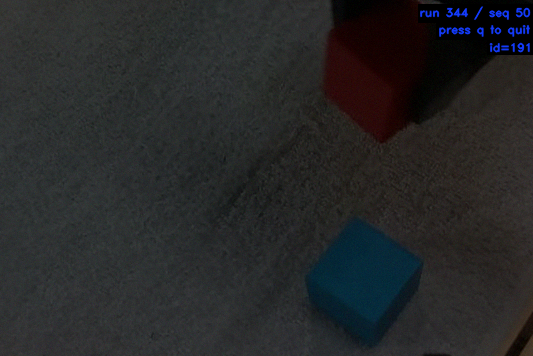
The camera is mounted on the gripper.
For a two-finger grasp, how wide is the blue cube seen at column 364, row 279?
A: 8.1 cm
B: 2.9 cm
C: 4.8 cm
C
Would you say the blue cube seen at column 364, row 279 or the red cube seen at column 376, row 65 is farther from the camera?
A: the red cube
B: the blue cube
B
